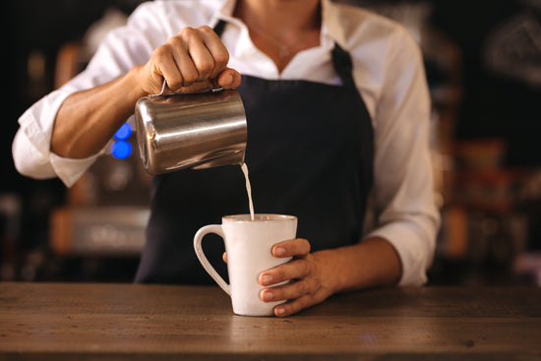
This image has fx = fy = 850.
Depth of the white ceramic mug at <248, 257> from the viewer?
(A) 1.37 m
(B) 0.91 m
(C) 2.06 m
(D) 0.60 m
Answer: (B) 0.91 m
The stainless steel milk pitcher at <191, 131> from the spot at pixel <134, 47>, distance?
(A) 0.51 m
(B) 0.32 m
Answer: (B) 0.32 m
From this vantage point, how far off is the stainless steel milk pitcher at <191, 131>?
(A) 0.57 m
(B) 0.92 m
Answer: (B) 0.92 m
How far off is the spot at pixel <304, 119> from whoever took this picture?
(A) 0.82 m
(B) 1.18 m
Answer: (B) 1.18 m
